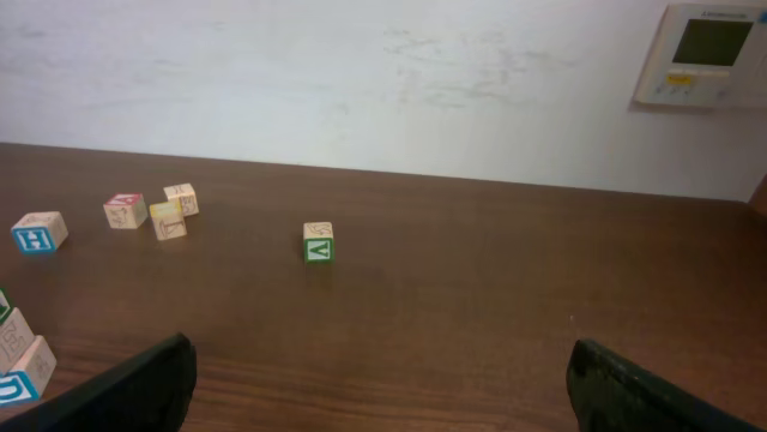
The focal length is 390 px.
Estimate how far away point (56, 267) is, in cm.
37.7
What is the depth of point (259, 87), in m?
0.572
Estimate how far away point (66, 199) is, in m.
0.492
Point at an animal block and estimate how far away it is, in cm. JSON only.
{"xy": [318, 229], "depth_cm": 40.5}
